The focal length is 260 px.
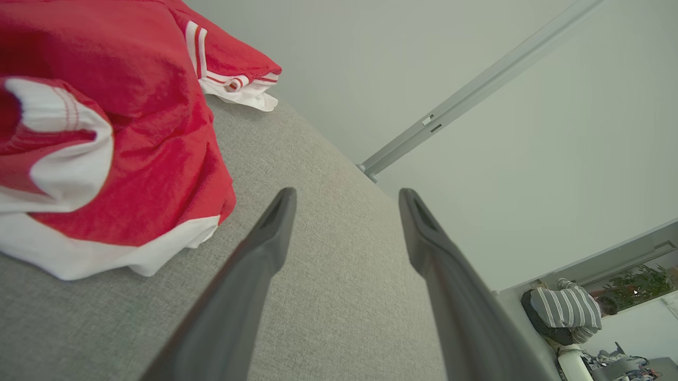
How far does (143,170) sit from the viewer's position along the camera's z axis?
0.465 ft

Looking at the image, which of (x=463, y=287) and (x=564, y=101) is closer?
(x=463, y=287)

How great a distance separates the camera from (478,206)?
892 mm

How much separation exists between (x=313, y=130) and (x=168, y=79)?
24.3cm

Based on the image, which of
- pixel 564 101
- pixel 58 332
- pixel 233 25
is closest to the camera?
pixel 58 332

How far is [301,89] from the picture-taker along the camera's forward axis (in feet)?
2.114

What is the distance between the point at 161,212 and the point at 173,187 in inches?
0.65

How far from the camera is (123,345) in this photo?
0.117 m

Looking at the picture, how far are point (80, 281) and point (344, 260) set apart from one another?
0.196 meters

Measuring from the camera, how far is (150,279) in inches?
5.45

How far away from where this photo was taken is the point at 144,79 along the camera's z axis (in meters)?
0.129

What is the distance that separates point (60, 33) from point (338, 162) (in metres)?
0.302

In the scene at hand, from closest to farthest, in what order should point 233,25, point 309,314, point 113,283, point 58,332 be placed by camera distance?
point 58,332 → point 113,283 → point 309,314 → point 233,25

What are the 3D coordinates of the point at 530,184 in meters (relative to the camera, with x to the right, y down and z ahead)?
(0.631, 0.009, 0.835)

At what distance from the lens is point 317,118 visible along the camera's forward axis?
69.1cm

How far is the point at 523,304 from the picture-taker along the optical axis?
2.415 meters

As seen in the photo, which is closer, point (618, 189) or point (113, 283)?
point (113, 283)

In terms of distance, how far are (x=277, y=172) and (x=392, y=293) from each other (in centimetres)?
18.9

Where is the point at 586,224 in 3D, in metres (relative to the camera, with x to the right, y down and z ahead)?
(0.938, 0.161, 0.942)

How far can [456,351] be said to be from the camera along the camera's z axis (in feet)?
0.198

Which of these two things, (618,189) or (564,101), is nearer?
(564,101)

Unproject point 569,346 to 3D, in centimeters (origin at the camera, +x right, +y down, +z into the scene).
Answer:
(209.1, 148.7, 220.6)
